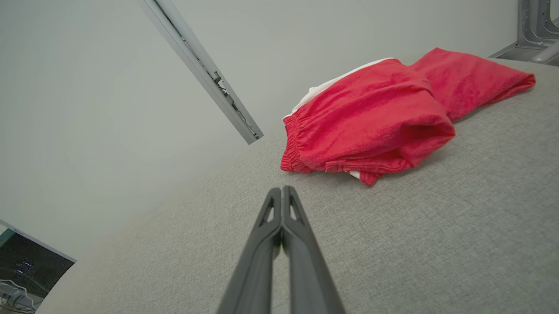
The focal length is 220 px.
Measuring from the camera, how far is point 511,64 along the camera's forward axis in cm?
24.7

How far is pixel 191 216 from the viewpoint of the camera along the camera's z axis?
355 millimetres

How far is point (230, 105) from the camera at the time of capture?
72.3 cm

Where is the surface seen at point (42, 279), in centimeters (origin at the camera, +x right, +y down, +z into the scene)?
(-169.9, 75.8, 144.2)

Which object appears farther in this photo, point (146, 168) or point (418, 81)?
point (146, 168)

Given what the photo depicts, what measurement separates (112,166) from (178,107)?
342mm

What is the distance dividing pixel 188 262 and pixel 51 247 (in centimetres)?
111.5

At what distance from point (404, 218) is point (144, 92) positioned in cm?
76.5

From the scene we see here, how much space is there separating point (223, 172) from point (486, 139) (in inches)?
14.98

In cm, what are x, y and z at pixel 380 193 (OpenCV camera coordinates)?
(9.6, 1.8, 20.4)

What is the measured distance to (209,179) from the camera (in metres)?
0.437

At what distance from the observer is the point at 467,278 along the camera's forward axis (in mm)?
132

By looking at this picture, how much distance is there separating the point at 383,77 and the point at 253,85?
1.746 ft

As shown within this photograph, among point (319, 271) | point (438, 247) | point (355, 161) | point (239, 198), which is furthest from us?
point (239, 198)

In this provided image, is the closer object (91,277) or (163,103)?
(91,277)

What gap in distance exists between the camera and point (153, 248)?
344mm

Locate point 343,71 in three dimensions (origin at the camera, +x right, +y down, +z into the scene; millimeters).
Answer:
(212, -338, 702)

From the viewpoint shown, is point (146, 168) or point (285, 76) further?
point (146, 168)

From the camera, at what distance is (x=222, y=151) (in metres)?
0.795

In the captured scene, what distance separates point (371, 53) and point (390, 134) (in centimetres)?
64.5

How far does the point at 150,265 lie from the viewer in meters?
0.314

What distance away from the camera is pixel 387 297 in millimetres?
148

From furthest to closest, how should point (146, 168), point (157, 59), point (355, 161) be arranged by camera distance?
1. point (146, 168)
2. point (157, 59)
3. point (355, 161)
